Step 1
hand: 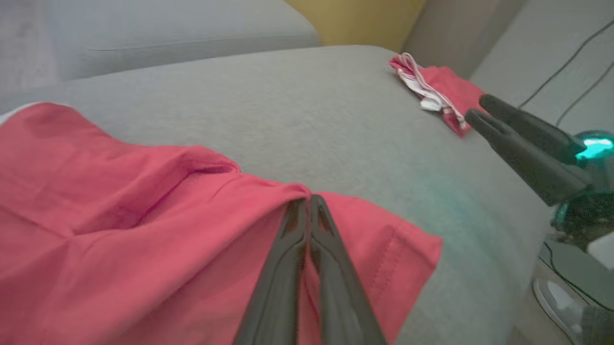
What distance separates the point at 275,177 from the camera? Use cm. 22.6
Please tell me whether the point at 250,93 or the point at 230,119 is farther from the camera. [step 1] point at 250,93
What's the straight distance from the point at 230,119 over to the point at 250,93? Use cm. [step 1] 6.6
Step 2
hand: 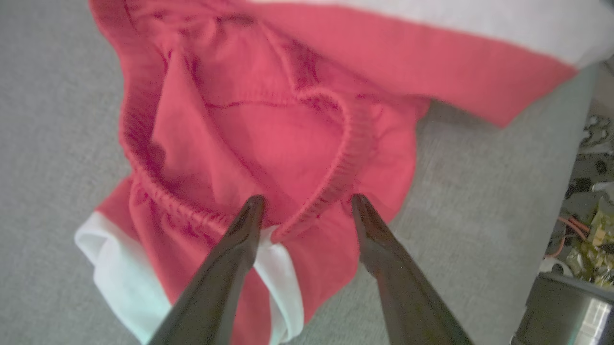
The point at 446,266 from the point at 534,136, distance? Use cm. 11.4
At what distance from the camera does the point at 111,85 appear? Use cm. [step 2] 12.9
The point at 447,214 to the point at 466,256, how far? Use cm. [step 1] 4.8
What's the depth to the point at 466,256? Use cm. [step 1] 24.0
